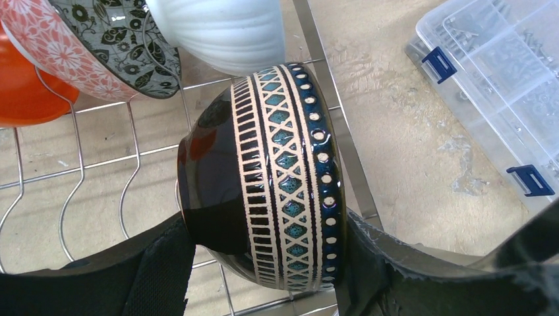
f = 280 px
which nearer the blue patterned bowl seen at (277,178) or the orange bowl seen at (20,86):
blue patterned bowl
the red-and-white floral bowl seen at (46,46) or pixel (278,270) in front:
pixel (278,270)
depth to the white ribbed bowl seen at (218,29) (millimetres):
140
estimated 3D distance, the blue patterned bowl seen at (277,178) to pixel (451,114) (millimetres):
239
the grey-black patterned bowl seen at (126,53) depth from viewpoint (millimetres):
146
